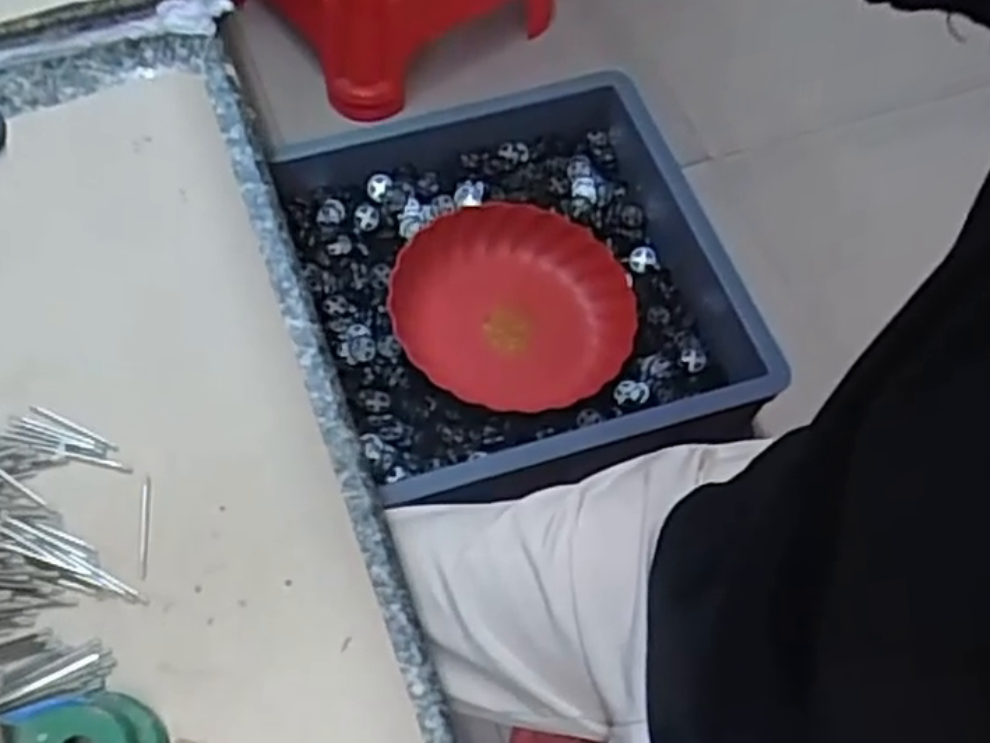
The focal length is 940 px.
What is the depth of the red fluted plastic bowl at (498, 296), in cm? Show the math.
Edge pixels: (388, 307), (637, 307)
Physical span ≈ 25.1 cm
Span in pixels = 637 − 388 = 249 px
Depth = focal length × physical span / span in pixels = 940 × 25.1 / 249 = 94.8 cm
